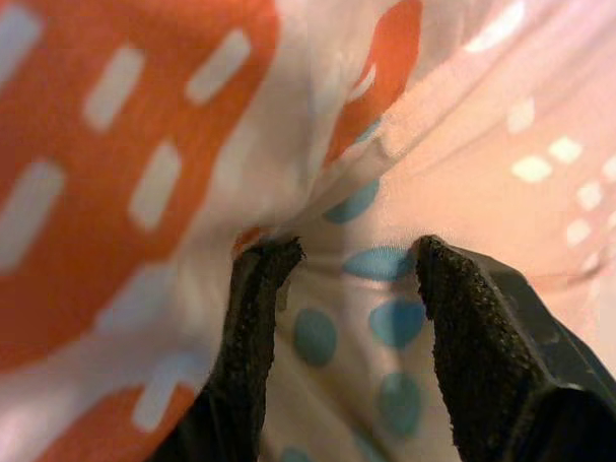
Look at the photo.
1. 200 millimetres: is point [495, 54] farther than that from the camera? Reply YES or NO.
NO
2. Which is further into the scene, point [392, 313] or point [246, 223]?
point [392, 313]
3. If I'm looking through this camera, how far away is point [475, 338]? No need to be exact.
73 millimetres
